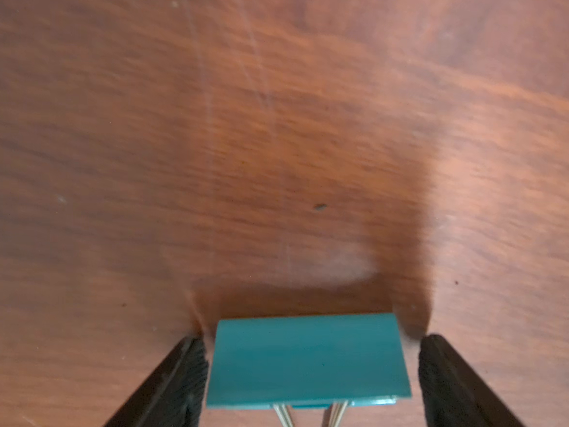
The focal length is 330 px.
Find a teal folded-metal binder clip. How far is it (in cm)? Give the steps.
Position in the image: (308, 361)
Edge pixels: (207, 395), (410, 388)
Size in the image = sqrt((410 - 207)**2 + (395 - 388)**2) = 203 px
True size ~ 4.8 cm
Distance = focal length * true size / size in the image = 330 * 4.8 / 203 = 7.8 cm
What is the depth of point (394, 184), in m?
0.078
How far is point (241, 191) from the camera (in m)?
0.077
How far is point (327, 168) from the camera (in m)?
0.075
